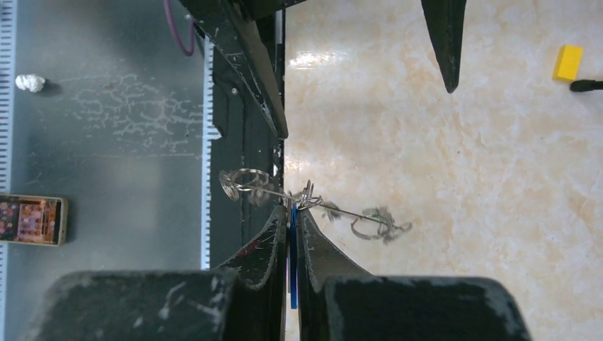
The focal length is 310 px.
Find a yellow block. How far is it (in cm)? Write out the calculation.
Pixel: (570, 53)
Opposite edges: (563, 80), (572, 45)
Size in pixels = √((572 − 563)² + (80 − 45)²) = 36 px
Actual size ≈ 5.4 cm
Depth = focal length × actual size ÷ size in pixels = 310 × 5.4 ÷ 36 = 46.5 cm
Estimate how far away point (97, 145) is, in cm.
51.1
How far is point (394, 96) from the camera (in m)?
0.483
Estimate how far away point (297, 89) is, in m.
0.495
